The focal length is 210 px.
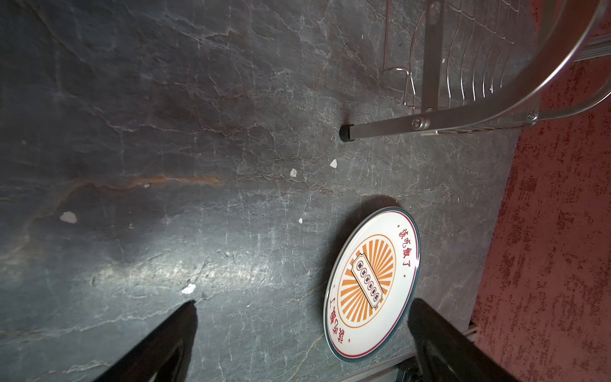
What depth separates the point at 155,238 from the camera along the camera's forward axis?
140 mm

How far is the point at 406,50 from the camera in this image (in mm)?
256

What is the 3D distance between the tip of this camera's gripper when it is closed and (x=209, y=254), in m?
0.10

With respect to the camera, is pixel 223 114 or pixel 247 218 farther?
pixel 247 218

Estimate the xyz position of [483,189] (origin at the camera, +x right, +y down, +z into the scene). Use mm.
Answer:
(400, -1, 477)

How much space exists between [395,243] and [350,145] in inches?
6.00

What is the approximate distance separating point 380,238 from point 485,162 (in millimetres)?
364

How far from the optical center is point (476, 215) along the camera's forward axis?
1.559ft

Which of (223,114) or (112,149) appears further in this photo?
(223,114)

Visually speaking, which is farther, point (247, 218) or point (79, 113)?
point (247, 218)

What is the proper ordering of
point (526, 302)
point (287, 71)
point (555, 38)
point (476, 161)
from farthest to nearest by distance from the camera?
point (526, 302)
point (476, 161)
point (287, 71)
point (555, 38)

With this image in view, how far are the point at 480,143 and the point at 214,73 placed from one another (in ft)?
1.65

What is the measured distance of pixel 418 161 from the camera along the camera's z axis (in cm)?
30.9

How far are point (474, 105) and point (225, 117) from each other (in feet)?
0.51

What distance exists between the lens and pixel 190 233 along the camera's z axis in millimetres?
151

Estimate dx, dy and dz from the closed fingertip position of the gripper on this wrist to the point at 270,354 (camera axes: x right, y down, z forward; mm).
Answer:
(-32, 99, 112)

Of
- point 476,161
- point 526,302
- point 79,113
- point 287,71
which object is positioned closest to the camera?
point 79,113

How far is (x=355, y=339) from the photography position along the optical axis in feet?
0.87

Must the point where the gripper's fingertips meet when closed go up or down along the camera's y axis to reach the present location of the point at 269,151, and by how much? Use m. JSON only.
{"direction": "up", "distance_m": 0.080}

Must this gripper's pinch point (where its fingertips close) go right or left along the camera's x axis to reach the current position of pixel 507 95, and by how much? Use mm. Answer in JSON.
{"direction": "right", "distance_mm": 104}

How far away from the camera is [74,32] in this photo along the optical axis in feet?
0.35

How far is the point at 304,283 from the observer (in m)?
0.22

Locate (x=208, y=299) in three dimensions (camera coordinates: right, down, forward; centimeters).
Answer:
(-7.3, 7.9, 16.5)

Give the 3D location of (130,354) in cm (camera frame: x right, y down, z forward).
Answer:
(-5.4, 4.8, 6.7)

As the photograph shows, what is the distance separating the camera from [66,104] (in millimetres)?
110

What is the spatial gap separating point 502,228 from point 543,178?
0.15 meters

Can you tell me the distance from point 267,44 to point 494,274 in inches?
31.03
